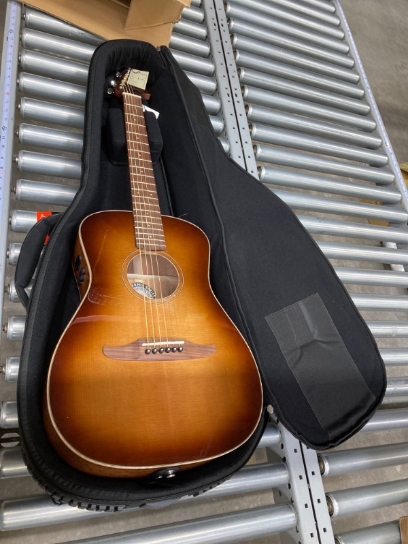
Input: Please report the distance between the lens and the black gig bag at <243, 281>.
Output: Roughly 1071 mm from the viewpoint.
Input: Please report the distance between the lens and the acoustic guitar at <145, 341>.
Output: Roughly 868 mm from the viewpoint.
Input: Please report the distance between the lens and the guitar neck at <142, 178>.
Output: Roughly 1103 mm from the viewpoint.
